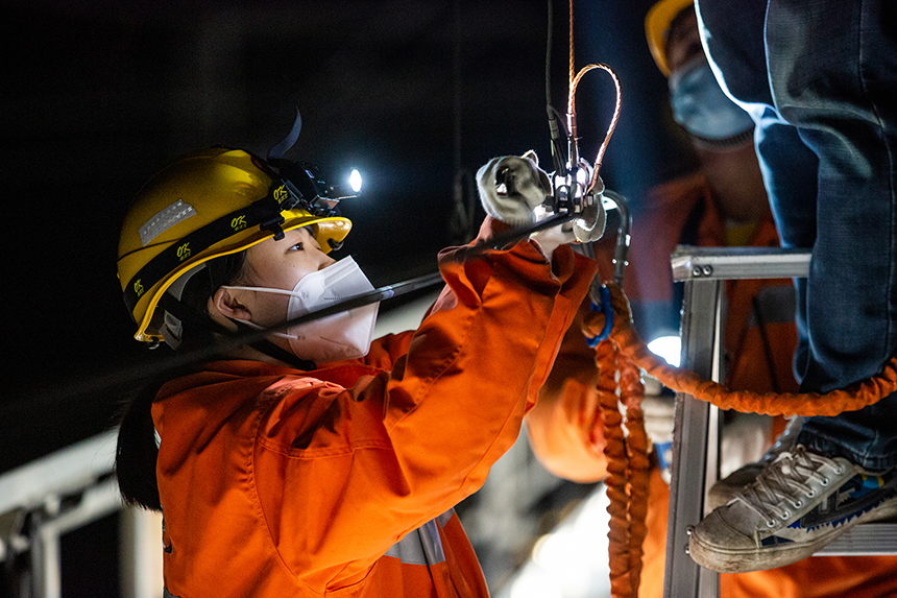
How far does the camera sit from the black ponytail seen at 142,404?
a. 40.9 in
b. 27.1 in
a.
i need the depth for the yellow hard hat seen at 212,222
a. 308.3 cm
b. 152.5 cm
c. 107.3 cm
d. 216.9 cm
c.
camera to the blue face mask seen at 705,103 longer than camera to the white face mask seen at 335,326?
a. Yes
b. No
a.
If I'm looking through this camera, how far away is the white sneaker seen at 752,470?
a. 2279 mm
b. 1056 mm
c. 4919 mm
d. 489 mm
b.
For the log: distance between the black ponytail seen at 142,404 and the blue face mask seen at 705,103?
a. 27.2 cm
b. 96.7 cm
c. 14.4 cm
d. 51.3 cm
b.
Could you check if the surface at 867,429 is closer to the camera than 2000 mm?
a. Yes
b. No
a.
